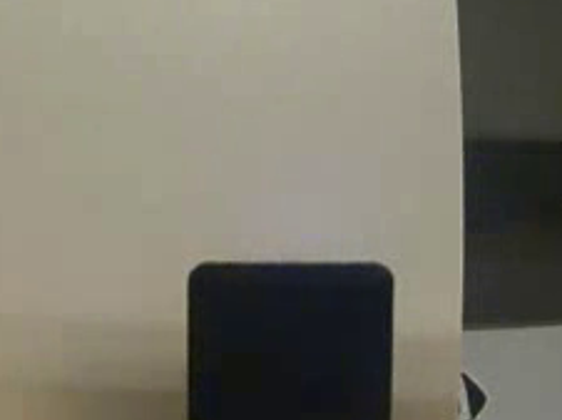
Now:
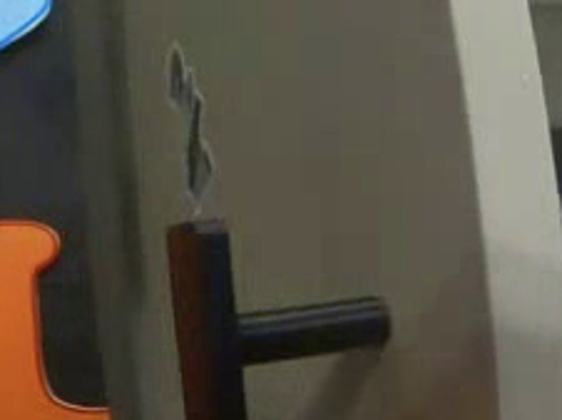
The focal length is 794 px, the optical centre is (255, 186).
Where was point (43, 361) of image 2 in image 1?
out of view
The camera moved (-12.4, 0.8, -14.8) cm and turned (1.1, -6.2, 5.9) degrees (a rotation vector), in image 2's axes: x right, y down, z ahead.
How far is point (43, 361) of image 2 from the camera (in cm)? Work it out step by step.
Match in image 1: out of view, so can't triangulate
Depth: about 69.0 cm
